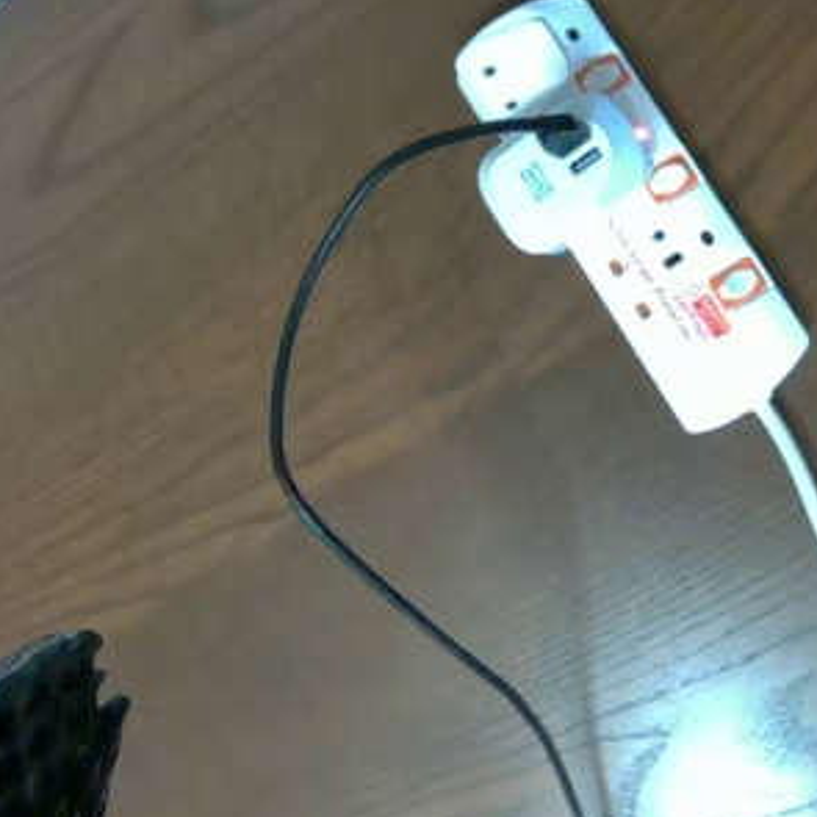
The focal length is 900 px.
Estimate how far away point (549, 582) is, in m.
0.436
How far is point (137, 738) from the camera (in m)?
0.514
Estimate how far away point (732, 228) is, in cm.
38.8
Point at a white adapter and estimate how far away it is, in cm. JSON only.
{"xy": [596, 192], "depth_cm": 36.3}
